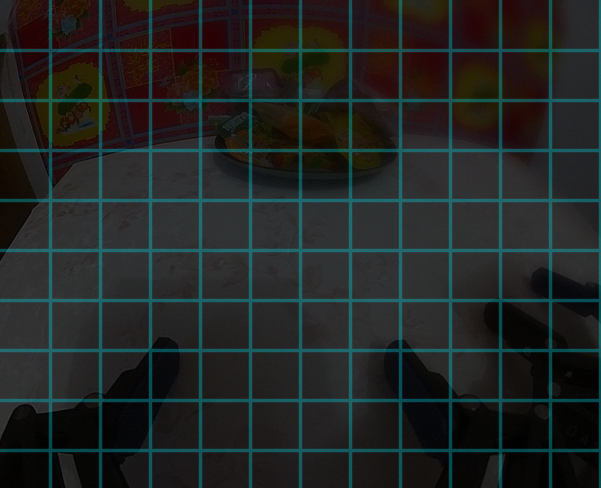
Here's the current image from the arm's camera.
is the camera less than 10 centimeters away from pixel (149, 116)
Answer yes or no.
no

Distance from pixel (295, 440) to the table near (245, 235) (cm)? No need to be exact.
Around 12 centimeters.

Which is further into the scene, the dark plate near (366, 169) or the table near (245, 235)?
The dark plate lies farther out.

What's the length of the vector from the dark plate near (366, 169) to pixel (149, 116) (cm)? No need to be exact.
27 centimeters

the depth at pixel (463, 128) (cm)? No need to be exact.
About 38 centimeters from the camera.

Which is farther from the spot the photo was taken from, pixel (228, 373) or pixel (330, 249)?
Pixel (330, 249) is farther.

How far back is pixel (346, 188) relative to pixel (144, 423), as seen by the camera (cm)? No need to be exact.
16 centimeters farther.

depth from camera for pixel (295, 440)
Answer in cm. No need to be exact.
Looks like 9 centimeters.

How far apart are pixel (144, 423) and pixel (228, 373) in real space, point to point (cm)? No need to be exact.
It's about 4 centimeters.

